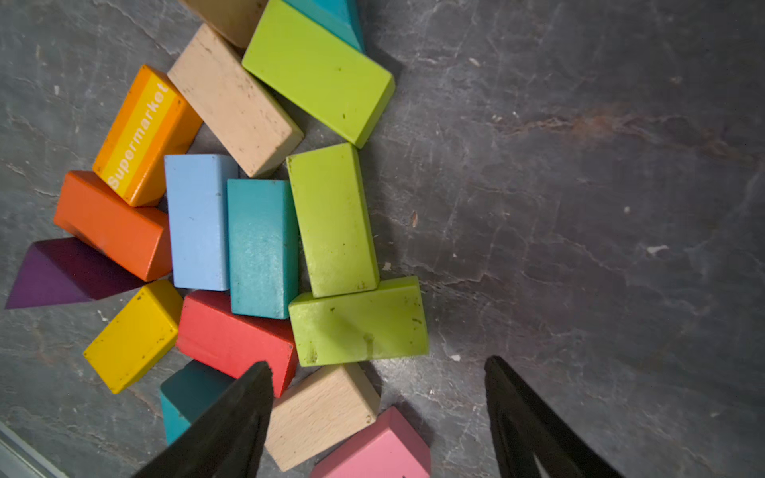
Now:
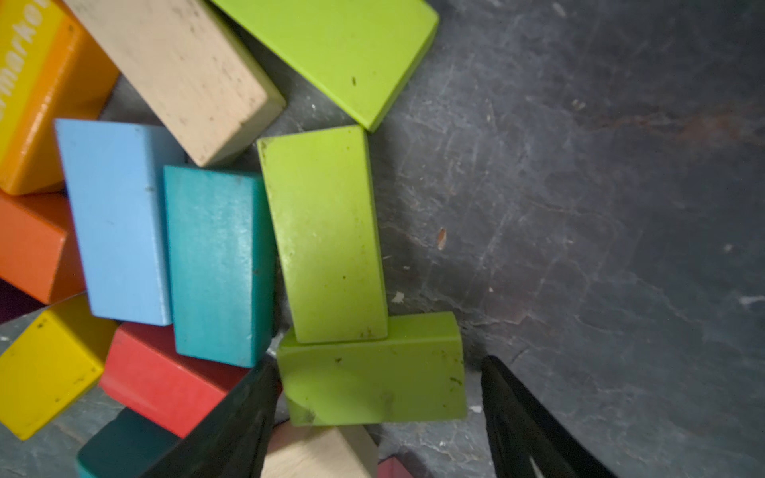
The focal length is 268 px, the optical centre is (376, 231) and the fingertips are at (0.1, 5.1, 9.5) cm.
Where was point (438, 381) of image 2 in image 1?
[404, 322]
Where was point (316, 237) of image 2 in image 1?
[324, 217]
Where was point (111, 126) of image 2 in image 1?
[197, 156]
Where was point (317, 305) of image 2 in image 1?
[326, 266]
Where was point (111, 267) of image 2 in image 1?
[190, 249]
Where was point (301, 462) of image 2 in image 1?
[318, 399]
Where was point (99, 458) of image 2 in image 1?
[175, 393]
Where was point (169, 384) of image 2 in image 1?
[226, 337]
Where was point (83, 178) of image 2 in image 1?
[178, 190]
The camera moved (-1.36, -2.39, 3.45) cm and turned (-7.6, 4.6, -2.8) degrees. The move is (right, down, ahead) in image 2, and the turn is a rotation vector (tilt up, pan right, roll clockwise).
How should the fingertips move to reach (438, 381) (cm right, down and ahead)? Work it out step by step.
In image 1: (404, 322)
Lens distortion: small
Corrected for the turn = (404, 322) rotated by (7.6, -4.6, 2.8) degrees = (378, 284)
Shift in y = 284 - 381 = -97 px
Pixels from centre = 284 - 231 = 53 px
Depth = (focal length × move down - pixels from centre × move ahead) / shift = (268 × (-2.39) - 53 × 3.45) / (-97) = (-640.52 - 182.85) / (-97) = -823.37 / (-97) = 8.5 cm
Right of the camera ≈ 2.0 cm
Down from the camera ≈ 4.4 cm
From the fingertips = (right, down, depth) - fingertips = (2.0, 4.4, 8.5) - (0.1, 5.1, 9.5) = (1.9, -0.7, -1.0) cm
If I closed now, would that point be between the fingertips? maybe
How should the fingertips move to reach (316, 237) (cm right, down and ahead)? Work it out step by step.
In image 1: (324, 217)
Lens distortion: small
Corrected for the turn = (324, 217) rotated by (7.6, -4.6, 2.8) degrees = (302, 177)
Shift in y = 177 - 237 = -60 px
Pixels from centre = 177 - 231 = -54 px
Depth = (focal length × move down - pixels from centre × move ahead) / shift = (268 × (-2.39) - (-54) × 3.45) / (-60) = (-640.52 - (-186.3)) / (-60) = -454.22 / (-60) = 7.6 cm
Right of the camera = (x - centre x) × depth / focal length = (316 - 376) × 7.6 / 268 = -1.7 cm
Down from the camera = (y - centre y) × depth / focal length = (237 - 231) × 7.6 / 268 = 0.2 cm
From the fingertips = (right, down, depth) - fingertips = (-1.7, 0.2, 7.6) - (0.1, 5.1, 9.5) = (-1.8, -4.9, -1.9) cm
If I closed now, would that point be between the fingertips? no
